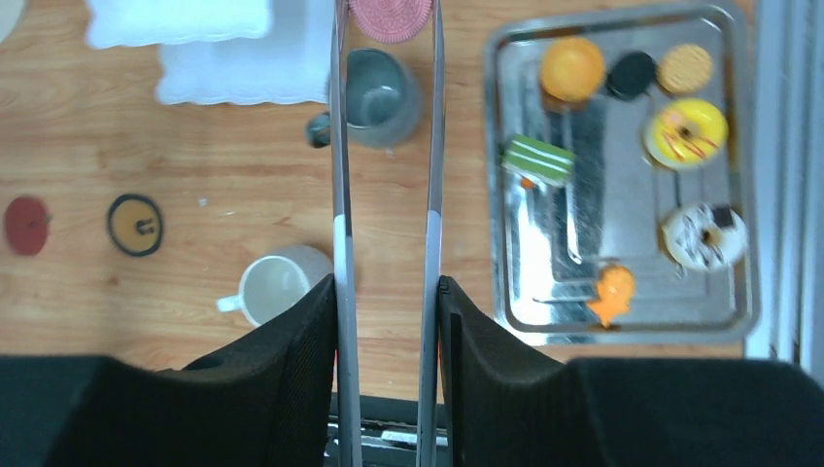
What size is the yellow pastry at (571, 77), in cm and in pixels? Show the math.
Physical span ≈ 6.5 cm
Opposite edges: (571, 37), (571, 101)
Apparent span = 101 − 37 = 64 px
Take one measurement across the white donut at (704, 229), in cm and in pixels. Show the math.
Physical span ≈ 6.5 cm
Opposite edges: (705, 204), (705, 270)
Apparent span = 270 − 204 = 66 px
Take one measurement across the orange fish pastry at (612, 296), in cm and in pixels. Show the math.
Physical span ≈ 6.3 cm
Opposite edges: (601, 322), (625, 266)
Apparent span = √((625 − 601)² + (322 − 266)²) = 61 px
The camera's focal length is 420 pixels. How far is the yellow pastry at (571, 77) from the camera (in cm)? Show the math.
Depth = focal length × physical span / apparent span = 420 × 6.5 / 64 = 42.7 cm
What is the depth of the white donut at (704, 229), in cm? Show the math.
Depth = focal length × physical span / apparent span = 420 × 6.5 / 66 = 41.4 cm
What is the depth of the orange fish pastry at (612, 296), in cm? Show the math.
Depth = focal length × physical span / apparent span = 420 × 6.3 / 61 = 43.4 cm
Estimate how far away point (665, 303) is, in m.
0.430
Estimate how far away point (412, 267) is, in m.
0.485
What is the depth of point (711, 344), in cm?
41.8
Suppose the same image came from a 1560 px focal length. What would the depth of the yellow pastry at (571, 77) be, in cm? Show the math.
Depth = focal length × physical span / apparent span = 1560 × 6.5 / 64 = 158.4 cm
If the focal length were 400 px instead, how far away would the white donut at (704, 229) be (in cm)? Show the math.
Depth = focal length × physical span / apparent span = 400 × 6.5 / 66 = 39.4 cm
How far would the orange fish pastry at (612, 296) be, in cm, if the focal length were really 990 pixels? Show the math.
Depth = focal length × physical span / apparent span = 990 × 6.3 / 61 = 102.2 cm
